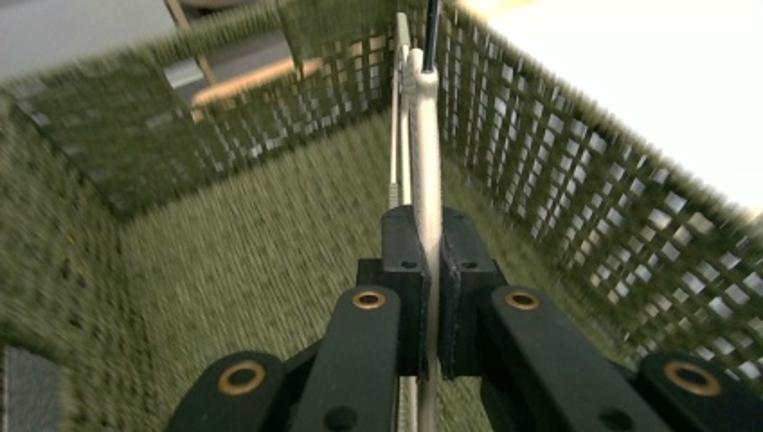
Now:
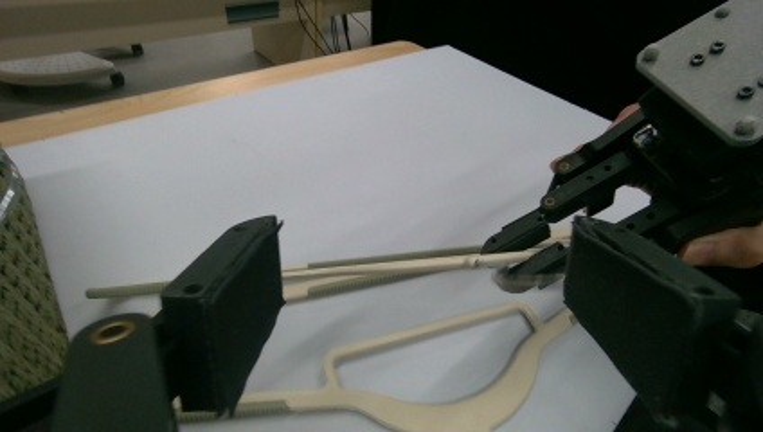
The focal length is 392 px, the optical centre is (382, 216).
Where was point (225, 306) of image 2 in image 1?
on the gripper
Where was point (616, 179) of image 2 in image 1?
moved
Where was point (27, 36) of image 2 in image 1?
out of view
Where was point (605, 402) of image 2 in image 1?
out of view
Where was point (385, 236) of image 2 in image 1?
out of view
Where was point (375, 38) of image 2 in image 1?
out of view
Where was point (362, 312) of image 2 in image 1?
out of view
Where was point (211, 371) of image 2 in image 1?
on the gripper
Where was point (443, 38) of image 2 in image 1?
out of view
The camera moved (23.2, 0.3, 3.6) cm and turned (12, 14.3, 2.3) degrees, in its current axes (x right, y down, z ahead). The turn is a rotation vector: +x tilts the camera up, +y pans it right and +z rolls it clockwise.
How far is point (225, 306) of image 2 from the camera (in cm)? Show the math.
Match in image 1: it moves with the camera, so can't triangulate
Estimated depth: about 7.1 cm
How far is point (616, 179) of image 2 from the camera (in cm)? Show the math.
Match in image 1: it moved, so can't triangulate
Estimated depth: about 20.6 cm
